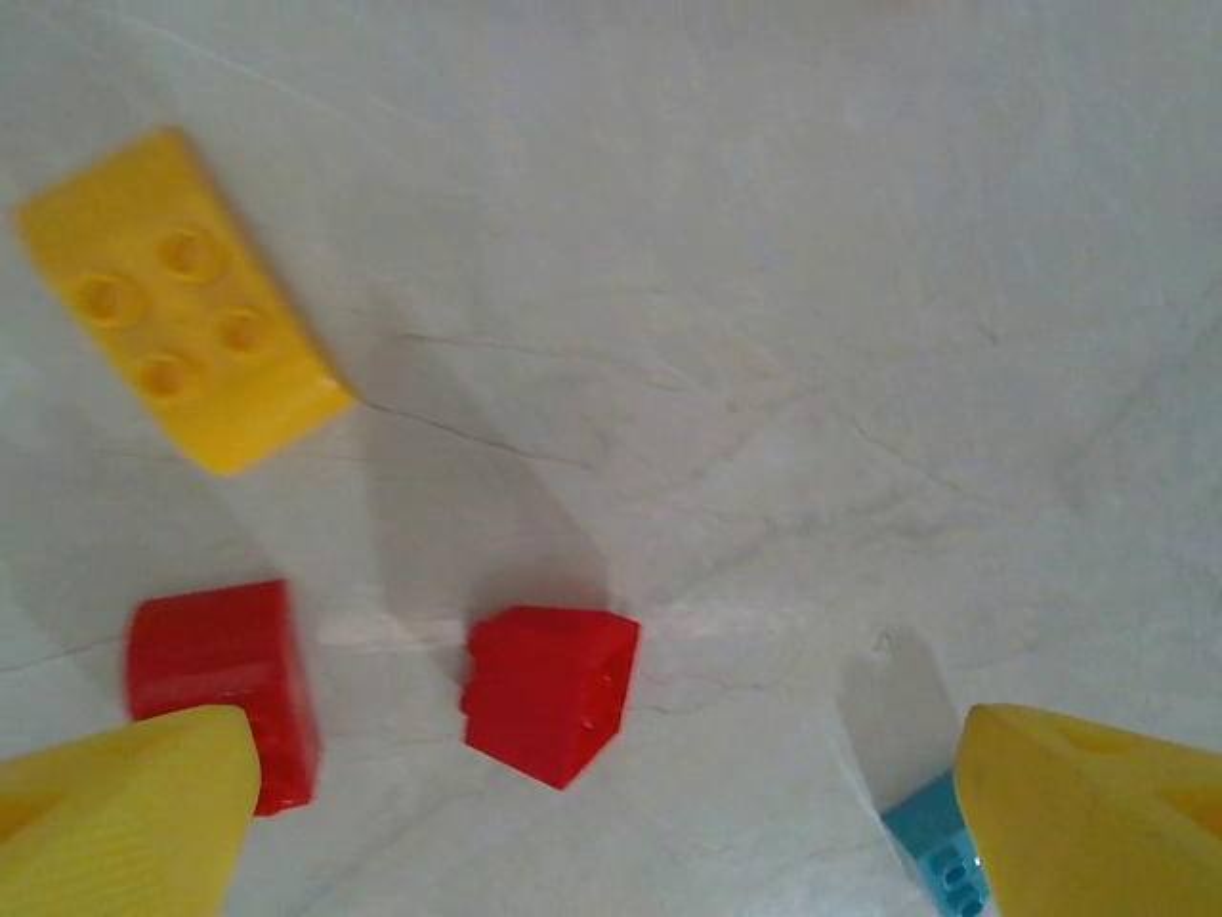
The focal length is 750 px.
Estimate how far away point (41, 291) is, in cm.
14.6
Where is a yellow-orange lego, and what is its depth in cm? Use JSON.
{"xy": [138, 243], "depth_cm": 13.2}
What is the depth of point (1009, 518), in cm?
21.6
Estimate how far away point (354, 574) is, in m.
0.18
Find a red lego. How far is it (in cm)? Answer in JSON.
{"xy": [545, 692], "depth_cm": 16.8}
